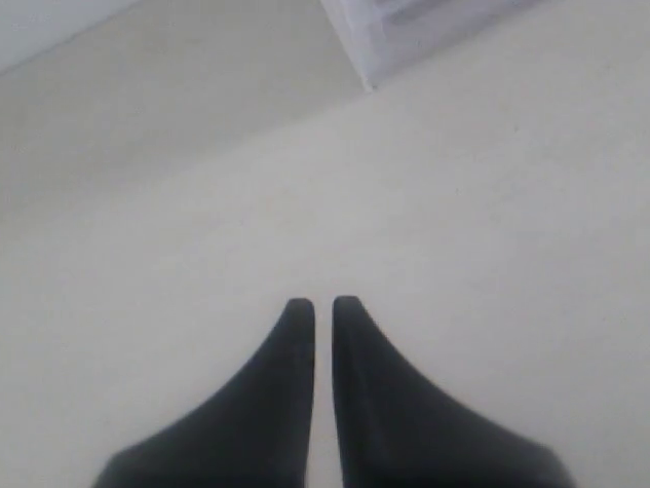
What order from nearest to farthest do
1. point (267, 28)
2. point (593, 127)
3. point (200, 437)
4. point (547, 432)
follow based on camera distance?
1. point (200, 437)
2. point (547, 432)
3. point (593, 127)
4. point (267, 28)

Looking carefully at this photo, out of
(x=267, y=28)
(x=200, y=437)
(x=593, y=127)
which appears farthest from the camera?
(x=267, y=28)

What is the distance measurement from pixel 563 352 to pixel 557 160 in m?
0.139

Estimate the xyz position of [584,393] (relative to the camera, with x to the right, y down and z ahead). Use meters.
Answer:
(0.155, 0.089, 0.311)

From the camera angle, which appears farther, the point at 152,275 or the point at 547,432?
the point at 152,275

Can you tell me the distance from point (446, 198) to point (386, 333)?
11.1 cm

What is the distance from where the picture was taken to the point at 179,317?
40.2cm

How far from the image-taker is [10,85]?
56.7 cm

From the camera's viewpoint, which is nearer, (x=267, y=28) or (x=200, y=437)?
(x=200, y=437)

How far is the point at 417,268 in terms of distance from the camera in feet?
1.205

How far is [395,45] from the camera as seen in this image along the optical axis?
15.87 inches

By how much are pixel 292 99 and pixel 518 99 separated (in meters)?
0.192

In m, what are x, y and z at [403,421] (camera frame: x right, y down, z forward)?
(0.010, 0.023, 0.069)

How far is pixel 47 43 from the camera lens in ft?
1.860

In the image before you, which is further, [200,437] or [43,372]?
[43,372]

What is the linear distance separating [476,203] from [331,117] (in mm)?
148

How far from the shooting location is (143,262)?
43.1 centimetres

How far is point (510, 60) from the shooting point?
41.1cm

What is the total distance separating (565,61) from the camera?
398 millimetres

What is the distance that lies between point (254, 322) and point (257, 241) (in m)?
0.066

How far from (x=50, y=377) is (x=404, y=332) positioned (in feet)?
0.926

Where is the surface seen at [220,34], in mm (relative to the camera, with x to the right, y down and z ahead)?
(-107, -215, 511)

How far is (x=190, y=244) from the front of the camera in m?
0.426
